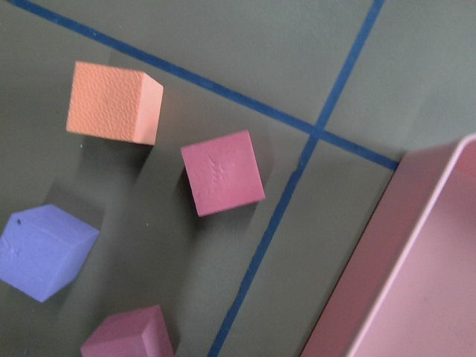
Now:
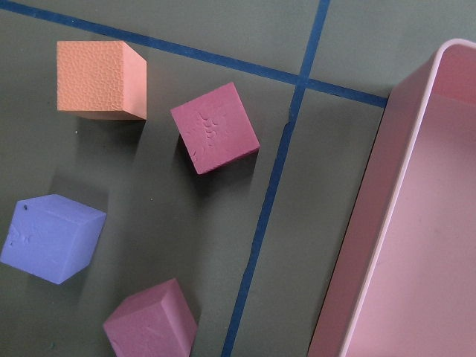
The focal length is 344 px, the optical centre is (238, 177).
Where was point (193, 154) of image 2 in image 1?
[196, 195]
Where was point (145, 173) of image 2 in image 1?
[145, 198]
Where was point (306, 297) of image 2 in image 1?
[285, 344]
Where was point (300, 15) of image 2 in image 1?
[325, 66]
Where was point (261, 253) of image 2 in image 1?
[248, 294]
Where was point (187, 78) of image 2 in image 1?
[202, 110]
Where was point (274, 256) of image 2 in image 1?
[261, 299]
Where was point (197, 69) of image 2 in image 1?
[213, 102]
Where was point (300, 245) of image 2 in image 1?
[288, 293]
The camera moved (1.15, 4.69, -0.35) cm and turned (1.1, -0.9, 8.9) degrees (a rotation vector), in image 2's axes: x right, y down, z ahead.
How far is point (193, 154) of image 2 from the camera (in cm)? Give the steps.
In image 1: (196, 195)
Lens distortion: small
Without the rotation = (196, 195) rotated by (-1.1, 0.9, -8.9) degrees = (205, 207)
Parallax in y = 207 - 154 = 53 px
Pixels from centre = 207 - 177 = 30 px
Depth = (focal length · move down - pixels from centre · move ahead) / parallax = (344 · 4.69 - 30 · (-0.35)) / 53 = (1613.36 - (-10.5)) / 53 = 1623.86 / 53 = 30.6 cm
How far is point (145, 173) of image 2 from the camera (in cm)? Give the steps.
In image 1: (145, 198)
Lens distortion: small
Without the rotation = (145, 198) rotated by (-1.1, 0.9, -8.9) degrees = (155, 218)
Parallax in y = 218 - 173 = 45 px
Pixels from centre = 218 - 177 = 41 px
Depth = (focal length · move down - pixels from centre · move ahead) / parallax = (344 · 4.69 - 41 · (-0.35)) / 45 = (1613.36 - (-14.35)) / 45 = 1627.71 / 45 = 36.2 cm
